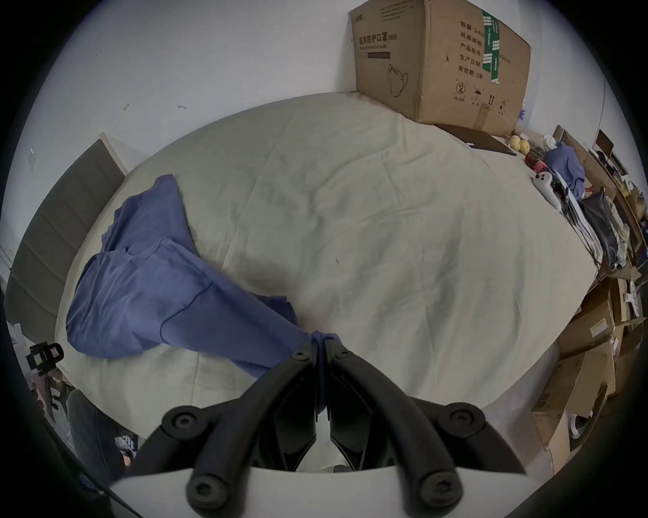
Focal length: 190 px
In this photo, does the spot at pixel (480, 168) lie less than 10 centimeters from the point the shot was taken from? Answer: Nope
Tell me the distance between the spot at pixel (233, 332) and the spot at pixel (446, 265). Answer: Roughly 23.5 centimeters
What distance is the spot at pixel (430, 399) from the camera at? Answer: Roughly 12.1 centimeters
What is the distance between the camera and the spot at pixel (446, 265)? Answer: Roughly 18.8 centimeters
Is the spot at pixel (315, 314) nearer the camera than the spot at pixel (409, 228) is? Answer: Yep
